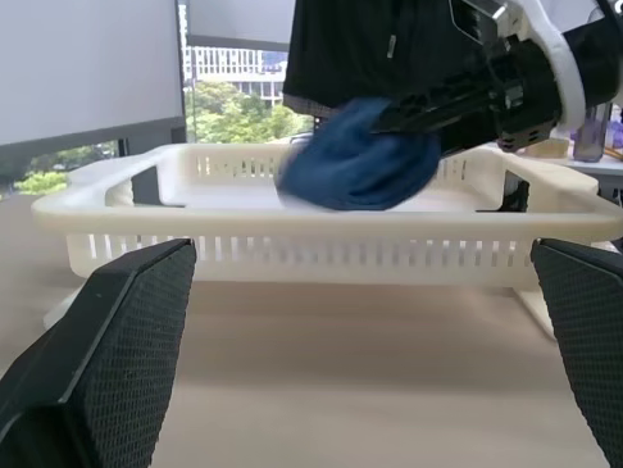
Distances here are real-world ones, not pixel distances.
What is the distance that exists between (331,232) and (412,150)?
0.241 ft

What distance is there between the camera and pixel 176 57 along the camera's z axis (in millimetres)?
1143

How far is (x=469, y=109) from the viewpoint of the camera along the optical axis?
0.914ft

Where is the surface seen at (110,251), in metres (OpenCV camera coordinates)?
(-0.110, 0.010, 0.278)

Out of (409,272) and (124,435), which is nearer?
(124,435)

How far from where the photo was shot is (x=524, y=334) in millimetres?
330

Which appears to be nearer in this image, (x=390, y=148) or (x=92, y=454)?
(x=92, y=454)

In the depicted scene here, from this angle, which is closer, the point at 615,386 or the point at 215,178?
the point at 615,386

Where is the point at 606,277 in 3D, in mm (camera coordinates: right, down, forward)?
(45, 7, 76)

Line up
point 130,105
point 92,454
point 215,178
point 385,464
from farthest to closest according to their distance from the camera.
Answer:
point 130,105, point 215,178, point 385,464, point 92,454

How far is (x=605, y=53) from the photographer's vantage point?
0.840 feet

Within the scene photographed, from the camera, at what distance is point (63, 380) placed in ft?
0.191

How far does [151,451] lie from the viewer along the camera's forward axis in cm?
7.8

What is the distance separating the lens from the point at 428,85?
0.288m

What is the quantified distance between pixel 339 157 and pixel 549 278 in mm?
220

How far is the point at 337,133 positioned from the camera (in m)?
0.306

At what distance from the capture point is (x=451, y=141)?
0.298 m

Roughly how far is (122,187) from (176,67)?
88.1 centimetres

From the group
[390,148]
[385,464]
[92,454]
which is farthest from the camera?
[390,148]

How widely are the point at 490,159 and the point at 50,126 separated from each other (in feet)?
2.409

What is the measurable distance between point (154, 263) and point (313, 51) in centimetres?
101.7

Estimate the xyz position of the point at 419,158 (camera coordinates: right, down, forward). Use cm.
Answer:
(6.4, -4.5, 29.4)

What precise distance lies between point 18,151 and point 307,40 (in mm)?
579
